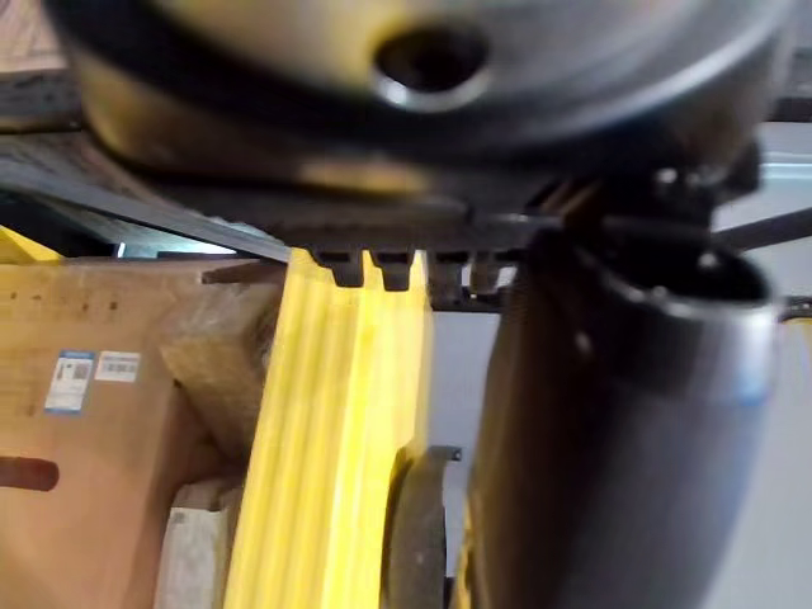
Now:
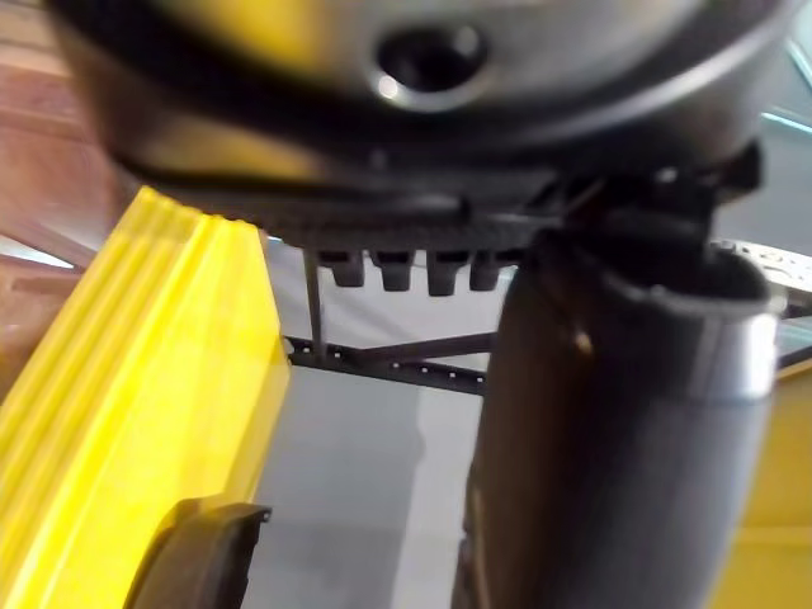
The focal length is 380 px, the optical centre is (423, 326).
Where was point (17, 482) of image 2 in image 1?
[279, 455]
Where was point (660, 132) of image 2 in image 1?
on the gripper
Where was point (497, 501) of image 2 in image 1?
on the gripper
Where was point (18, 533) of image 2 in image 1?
[291, 502]
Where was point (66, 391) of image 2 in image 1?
[299, 366]
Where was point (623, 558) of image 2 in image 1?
on the gripper
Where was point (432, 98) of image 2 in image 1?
moved
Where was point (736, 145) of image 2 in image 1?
on the gripper
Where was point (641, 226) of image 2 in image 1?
on the gripper
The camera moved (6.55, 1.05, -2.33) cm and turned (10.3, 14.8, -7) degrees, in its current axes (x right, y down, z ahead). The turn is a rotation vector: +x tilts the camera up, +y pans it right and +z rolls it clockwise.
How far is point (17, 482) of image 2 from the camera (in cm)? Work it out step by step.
Same point in image 1: (279, 455)
Lens distortion: too large to triangulate
Depth ≈ 17.5 cm
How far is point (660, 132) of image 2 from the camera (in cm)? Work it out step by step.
Same point in image 1: it moves with the camera, so can't triangulate
Depth ≈ 4.7 cm
